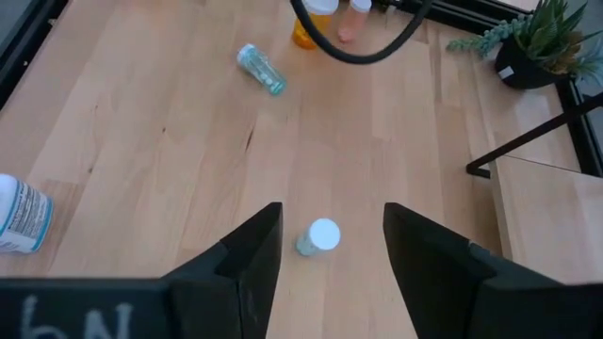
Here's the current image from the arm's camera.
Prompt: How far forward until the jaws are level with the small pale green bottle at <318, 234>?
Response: Approximately 12.0 centimeters.

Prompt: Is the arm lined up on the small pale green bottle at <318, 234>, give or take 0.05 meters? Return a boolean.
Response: False

